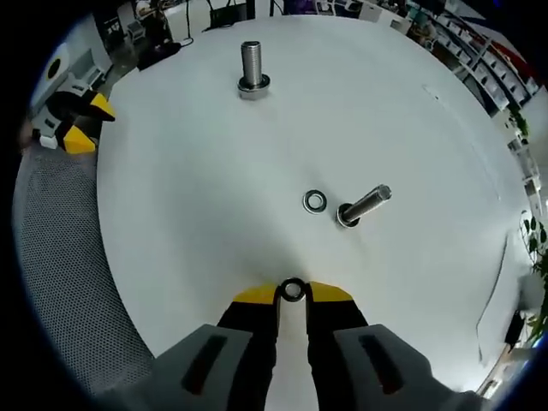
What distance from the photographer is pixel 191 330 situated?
0.108 m

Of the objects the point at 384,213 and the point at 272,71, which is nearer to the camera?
the point at 384,213

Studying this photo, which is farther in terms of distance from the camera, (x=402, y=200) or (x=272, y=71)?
(x=272, y=71)

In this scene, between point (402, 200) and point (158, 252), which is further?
point (402, 200)

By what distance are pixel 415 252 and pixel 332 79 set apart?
237 mm

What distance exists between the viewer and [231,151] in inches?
6.13

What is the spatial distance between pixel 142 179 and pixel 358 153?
0.222 meters

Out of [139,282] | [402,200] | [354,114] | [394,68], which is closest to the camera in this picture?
[139,282]

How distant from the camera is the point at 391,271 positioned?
0.131m

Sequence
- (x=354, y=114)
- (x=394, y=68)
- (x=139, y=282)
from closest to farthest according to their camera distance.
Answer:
(x=139, y=282)
(x=354, y=114)
(x=394, y=68)

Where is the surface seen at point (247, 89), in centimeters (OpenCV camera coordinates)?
(-4.0, -12.4, 16.2)

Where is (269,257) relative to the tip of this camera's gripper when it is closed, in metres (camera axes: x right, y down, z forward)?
(-0.023, -0.016, 0.004)

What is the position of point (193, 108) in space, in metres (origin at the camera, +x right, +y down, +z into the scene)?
(-0.110, -0.116, 0.173)

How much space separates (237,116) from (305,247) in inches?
5.77

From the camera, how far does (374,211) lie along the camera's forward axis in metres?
0.146

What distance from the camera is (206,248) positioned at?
0.130 m

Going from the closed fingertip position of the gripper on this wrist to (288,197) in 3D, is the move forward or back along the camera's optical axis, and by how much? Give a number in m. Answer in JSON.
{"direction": "forward", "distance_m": 0.018}

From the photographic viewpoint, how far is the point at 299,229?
138mm

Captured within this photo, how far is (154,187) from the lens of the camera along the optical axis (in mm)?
142

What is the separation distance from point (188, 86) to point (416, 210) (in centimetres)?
32.2

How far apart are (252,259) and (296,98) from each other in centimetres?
17.4

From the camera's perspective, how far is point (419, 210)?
0.490ft

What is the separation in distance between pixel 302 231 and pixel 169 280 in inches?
4.70

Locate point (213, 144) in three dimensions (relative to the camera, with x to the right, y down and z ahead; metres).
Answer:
(-0.069, -0.059, 0.158)

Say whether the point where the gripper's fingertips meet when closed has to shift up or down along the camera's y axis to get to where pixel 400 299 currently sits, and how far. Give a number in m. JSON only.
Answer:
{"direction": "down", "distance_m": 0.030}

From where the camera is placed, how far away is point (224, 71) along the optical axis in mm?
198

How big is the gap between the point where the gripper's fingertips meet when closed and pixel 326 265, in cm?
2.3
